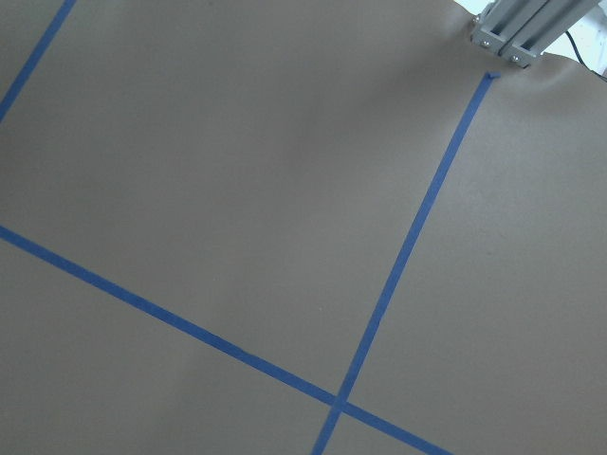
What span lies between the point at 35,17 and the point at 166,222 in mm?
238

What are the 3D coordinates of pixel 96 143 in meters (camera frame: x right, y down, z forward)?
(-0.194, -0.081, 0.411)

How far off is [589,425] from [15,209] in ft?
1.851

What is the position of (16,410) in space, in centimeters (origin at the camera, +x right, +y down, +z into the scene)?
(-24.9, 15.7, 38.0)

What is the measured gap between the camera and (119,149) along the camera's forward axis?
1.351 feet

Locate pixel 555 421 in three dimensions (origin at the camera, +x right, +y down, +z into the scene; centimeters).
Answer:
(23.2, 17.7, 40.6)

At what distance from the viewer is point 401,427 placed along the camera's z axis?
39.7cm

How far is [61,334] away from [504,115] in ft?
1.525

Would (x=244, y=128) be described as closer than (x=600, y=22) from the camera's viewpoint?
Yes

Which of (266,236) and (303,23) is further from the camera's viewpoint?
(303,23)

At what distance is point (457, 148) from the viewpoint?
0.432 meters

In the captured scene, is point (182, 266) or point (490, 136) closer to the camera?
point (182, 266)

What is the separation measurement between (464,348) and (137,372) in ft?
0.975

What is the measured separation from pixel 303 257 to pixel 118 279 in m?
0.168

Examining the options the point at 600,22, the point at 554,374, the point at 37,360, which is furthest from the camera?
the point at 600,22

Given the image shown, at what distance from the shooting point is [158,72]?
423 mm

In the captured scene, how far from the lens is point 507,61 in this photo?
0.443 m

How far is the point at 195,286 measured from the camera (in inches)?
15.80

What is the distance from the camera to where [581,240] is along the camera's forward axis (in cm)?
42.8

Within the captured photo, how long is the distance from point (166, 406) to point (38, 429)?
11.0 centimetres

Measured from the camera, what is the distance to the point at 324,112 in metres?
0.428

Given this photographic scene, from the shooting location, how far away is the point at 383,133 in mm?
429

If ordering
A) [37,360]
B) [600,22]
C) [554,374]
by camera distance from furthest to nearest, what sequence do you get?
[600,22] > [554,374] > [37,360]
